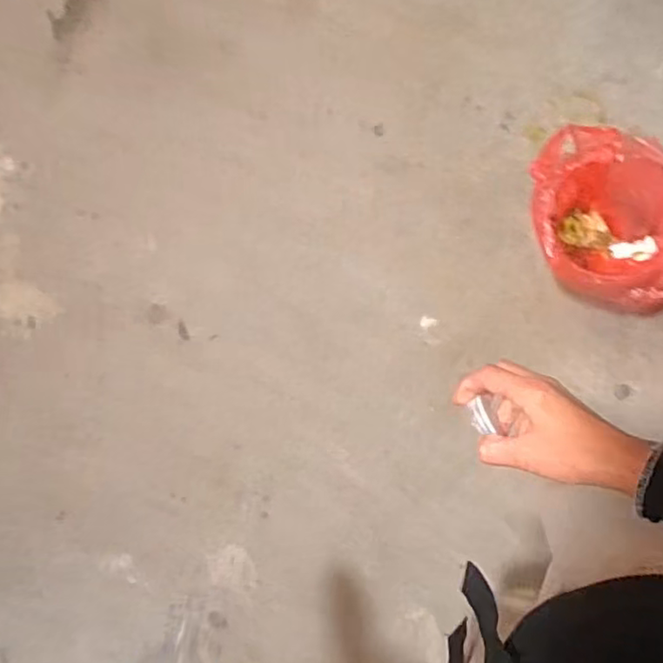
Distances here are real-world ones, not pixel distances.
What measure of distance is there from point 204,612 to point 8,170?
1.266 metres

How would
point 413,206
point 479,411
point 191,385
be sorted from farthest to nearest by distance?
point 191,385 → point 413,206 → point 479,411

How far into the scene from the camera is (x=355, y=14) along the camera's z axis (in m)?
1.466

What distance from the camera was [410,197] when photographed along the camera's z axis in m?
1.392

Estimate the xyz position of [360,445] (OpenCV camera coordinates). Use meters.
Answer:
(0.071, 0.260, 1.376)

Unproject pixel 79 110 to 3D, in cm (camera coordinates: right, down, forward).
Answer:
(-61.7, -55.0, 165.5)

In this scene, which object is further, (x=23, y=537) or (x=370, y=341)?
(x=23, y=537)

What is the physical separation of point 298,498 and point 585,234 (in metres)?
0.855

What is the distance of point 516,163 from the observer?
134.2 cm

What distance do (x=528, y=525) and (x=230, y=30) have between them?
4.435 ft

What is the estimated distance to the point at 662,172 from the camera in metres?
1.023

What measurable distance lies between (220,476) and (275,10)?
111.7 centimetres

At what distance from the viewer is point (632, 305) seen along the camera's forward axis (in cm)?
103.4

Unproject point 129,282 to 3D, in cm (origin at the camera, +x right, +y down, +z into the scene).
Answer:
(-49.9, -12.0, 163.5)

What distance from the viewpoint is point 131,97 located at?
1.620m

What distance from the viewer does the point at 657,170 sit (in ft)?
3.364

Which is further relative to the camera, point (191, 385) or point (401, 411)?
point (191, 385)

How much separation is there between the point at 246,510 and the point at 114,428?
1.378 ft

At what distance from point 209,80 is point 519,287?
900mm

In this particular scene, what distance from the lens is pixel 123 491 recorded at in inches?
62.84

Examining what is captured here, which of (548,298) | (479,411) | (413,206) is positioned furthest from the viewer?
(413,206)

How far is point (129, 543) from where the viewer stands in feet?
5.140

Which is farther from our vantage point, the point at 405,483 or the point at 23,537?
the point at 23,537
